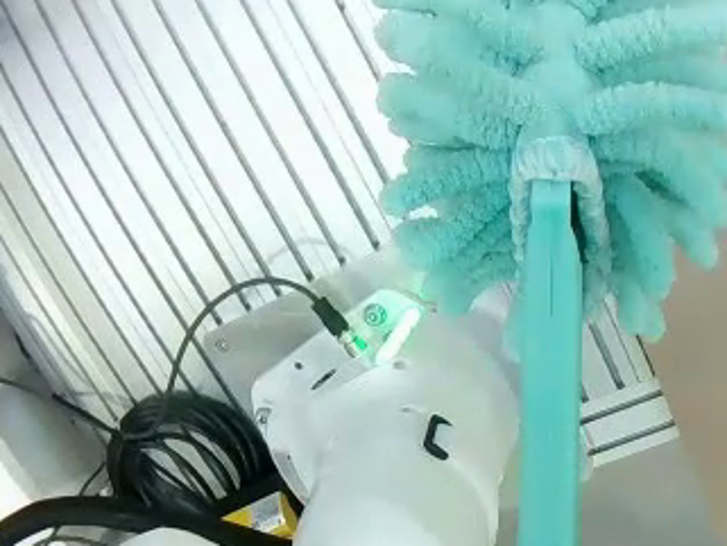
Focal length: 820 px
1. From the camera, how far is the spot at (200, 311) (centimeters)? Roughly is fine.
66
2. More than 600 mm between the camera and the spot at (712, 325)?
no
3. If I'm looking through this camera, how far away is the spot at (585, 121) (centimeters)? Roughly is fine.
12
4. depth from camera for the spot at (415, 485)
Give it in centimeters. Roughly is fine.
43
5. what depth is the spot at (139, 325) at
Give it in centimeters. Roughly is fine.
68
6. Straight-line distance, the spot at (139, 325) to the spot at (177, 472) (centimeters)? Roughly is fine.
14
